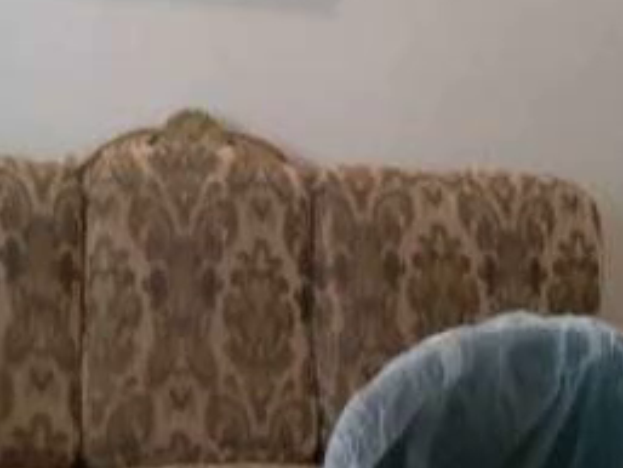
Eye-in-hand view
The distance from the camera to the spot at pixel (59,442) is 1.66 m.
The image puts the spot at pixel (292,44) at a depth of 2.17 m.
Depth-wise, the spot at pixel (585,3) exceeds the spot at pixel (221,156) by 0.51 m.
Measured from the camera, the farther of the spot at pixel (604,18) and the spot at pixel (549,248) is the spot at pixel (604,18).
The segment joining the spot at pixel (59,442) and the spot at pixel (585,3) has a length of 1.75 m.
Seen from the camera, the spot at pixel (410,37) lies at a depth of 2.26 m.
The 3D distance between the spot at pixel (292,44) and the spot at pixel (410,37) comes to 0.34 m.
